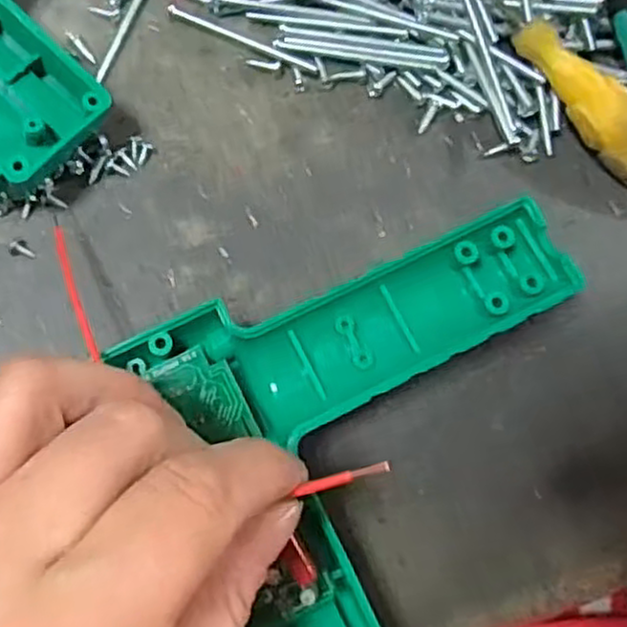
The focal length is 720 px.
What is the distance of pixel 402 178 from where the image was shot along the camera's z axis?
0.265 metres

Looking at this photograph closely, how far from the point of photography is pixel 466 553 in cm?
24.2

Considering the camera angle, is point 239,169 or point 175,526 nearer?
point 175,526

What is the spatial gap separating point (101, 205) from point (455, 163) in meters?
0.130

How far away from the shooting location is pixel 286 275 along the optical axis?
0.252 meters

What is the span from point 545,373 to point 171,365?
0.126 metres

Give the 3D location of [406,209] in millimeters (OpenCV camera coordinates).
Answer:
(33, -38, 263)

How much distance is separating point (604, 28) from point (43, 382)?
239 millimetres

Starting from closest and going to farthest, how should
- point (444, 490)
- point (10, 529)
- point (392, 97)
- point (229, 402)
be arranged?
point (10, 529) < point (229, 402) < point (444, 490) < point (392, 97)

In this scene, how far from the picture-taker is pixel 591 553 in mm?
251

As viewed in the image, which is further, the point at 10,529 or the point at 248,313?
the point at 248,313

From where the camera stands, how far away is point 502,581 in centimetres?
24.3

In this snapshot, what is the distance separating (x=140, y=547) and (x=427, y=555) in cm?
13.2

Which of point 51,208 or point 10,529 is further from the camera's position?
point 51,208

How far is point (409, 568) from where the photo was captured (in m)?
0.239

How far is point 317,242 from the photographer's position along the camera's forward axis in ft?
0.838

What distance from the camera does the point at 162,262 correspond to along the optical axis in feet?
0.807

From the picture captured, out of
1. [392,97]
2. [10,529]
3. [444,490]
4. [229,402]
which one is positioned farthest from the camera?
[392,97]

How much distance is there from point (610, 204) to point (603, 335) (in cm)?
4.8

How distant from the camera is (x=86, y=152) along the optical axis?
24.4cm

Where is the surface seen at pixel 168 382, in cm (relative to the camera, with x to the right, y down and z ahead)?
(-4.4, 2.1, 22.0)

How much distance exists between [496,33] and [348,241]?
0.317 ft

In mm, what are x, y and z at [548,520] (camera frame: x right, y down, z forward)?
(72, 63, 250)
